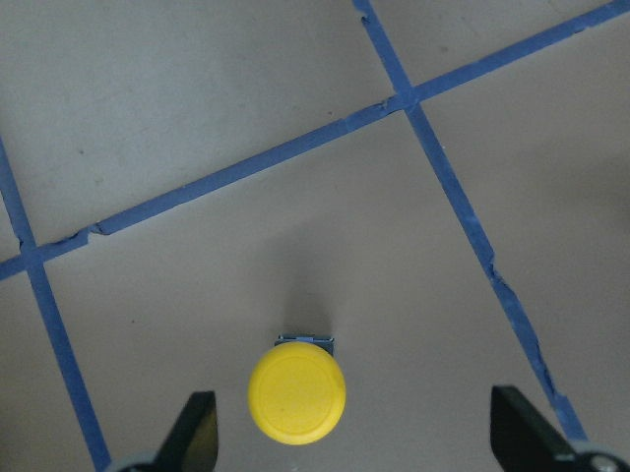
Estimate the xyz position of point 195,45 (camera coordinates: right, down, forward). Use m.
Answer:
(-0.076, -0.118, 0.284)

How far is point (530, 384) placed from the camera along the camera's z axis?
24.6cm

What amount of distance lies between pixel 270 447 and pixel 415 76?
9.02 inches

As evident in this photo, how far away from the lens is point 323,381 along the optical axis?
0.595ft

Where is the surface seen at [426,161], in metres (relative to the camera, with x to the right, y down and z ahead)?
(0.064, -0.043, 0.267)

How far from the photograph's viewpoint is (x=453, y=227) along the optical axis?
260mm

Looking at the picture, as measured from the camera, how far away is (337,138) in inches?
10.69

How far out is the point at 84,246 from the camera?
0.882 feet

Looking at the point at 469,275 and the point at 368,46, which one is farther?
the point at 368,46

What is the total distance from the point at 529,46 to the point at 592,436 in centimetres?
22.3

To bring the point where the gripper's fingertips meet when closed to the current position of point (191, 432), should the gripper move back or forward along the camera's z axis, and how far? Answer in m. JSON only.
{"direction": "back", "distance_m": 0.041}

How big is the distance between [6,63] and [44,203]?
0.319ft

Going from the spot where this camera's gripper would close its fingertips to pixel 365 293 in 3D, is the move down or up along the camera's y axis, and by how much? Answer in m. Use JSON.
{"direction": "up", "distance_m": 0.025}

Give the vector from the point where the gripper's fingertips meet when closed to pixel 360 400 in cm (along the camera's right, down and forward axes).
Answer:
(1.2, 3.2, 8.9)

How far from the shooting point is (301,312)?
0.26 meters

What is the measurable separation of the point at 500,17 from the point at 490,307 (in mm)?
175

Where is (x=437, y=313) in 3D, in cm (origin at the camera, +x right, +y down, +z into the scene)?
(6.7, 4.3, 25.4)

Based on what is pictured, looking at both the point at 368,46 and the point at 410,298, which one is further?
the point at 368,46

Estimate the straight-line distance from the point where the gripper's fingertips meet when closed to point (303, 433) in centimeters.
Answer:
3.1

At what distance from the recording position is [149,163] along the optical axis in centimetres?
27.5

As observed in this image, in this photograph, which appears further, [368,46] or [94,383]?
[368,46]

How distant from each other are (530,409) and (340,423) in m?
0.14

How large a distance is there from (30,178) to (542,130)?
30.7cm

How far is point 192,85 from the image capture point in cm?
28.1

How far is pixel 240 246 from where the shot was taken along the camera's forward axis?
10.42 inches
